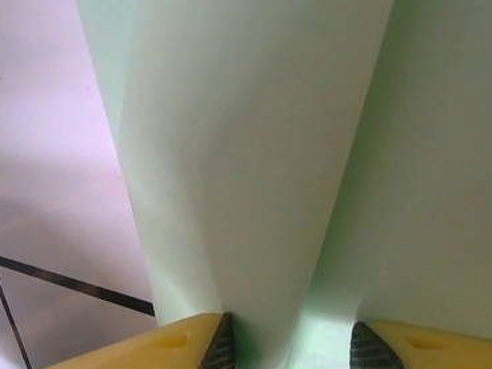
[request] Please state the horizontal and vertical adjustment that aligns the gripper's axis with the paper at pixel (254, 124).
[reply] left by 0.008 m, up by 0.037 m
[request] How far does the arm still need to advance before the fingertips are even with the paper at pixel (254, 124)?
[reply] 0.010 m
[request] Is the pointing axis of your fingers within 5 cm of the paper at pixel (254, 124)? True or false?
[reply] true
